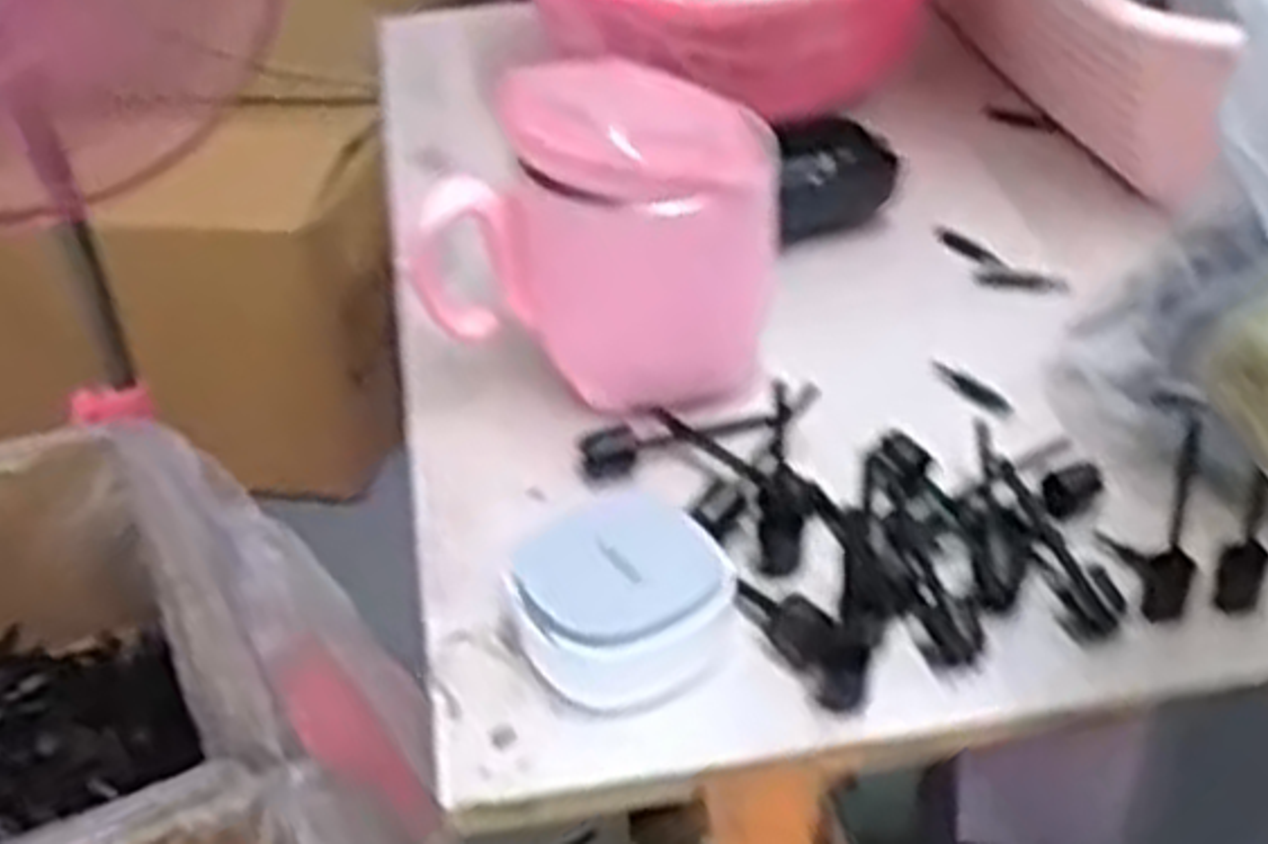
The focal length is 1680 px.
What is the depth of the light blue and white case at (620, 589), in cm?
44.9
